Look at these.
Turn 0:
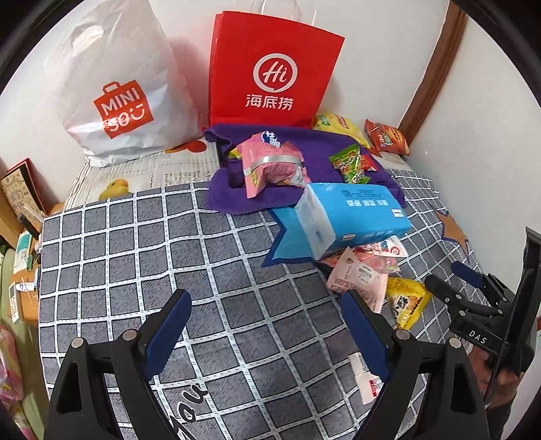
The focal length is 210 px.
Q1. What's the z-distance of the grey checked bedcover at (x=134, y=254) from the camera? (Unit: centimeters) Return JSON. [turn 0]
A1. {"result_cm": 21.2}

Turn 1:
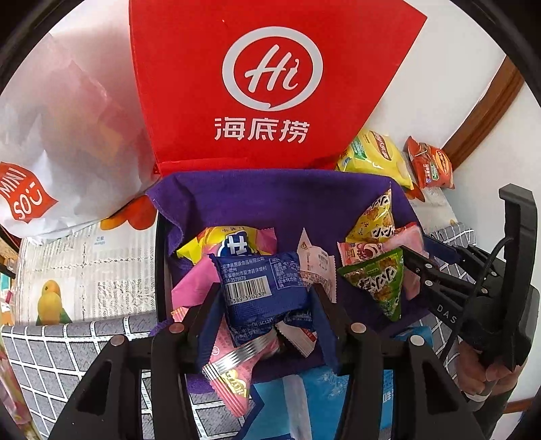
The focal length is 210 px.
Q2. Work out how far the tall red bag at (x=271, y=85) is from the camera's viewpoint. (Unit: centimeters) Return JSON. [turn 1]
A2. {"result_cm": 14.3}

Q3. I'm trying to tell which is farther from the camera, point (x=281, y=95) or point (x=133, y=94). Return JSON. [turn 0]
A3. {"result": "point (x=281, y=95)"}

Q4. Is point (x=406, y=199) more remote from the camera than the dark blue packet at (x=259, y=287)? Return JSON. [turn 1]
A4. {"result": true}

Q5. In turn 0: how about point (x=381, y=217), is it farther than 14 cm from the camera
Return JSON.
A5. {"result": true}

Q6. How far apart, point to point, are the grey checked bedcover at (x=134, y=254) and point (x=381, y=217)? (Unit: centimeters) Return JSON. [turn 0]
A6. {"result_cm": 31.5}

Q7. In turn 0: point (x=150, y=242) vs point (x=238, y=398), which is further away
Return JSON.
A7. {"result": "point (x=150, y=242)"}

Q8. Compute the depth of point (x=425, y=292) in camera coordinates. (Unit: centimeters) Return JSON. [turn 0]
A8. {"result_cm": 18.1}

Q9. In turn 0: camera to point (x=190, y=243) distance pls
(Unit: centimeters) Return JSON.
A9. {"result_cm": 23.4}

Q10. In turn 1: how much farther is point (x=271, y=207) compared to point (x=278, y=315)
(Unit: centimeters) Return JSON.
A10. {"result_cm": 13.5}

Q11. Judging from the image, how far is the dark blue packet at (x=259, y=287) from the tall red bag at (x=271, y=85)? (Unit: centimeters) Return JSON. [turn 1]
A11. {"result_cm": 15.9}

